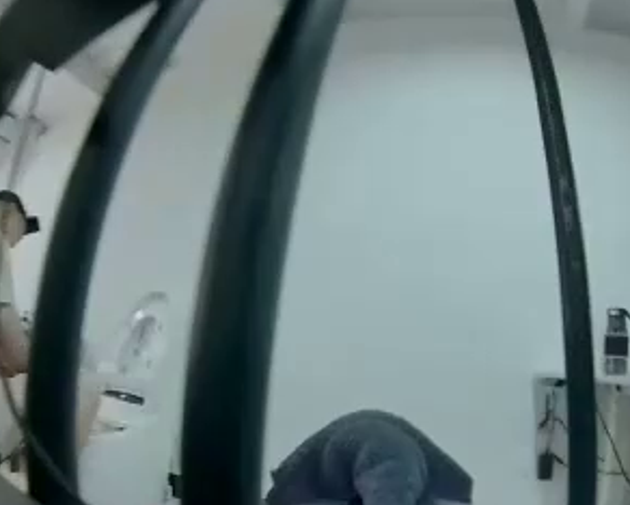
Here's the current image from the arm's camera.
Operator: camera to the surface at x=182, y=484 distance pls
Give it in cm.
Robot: 14.7 cm.
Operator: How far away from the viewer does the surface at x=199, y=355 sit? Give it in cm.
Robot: 16.6 cm.
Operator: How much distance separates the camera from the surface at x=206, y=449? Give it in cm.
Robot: 15.0 cm.
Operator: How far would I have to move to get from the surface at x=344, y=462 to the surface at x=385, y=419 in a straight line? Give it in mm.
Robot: 20 mm.
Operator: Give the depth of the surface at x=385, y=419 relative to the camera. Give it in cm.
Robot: 9.7 cm.
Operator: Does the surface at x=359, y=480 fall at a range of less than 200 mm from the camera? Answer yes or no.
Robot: Yes.
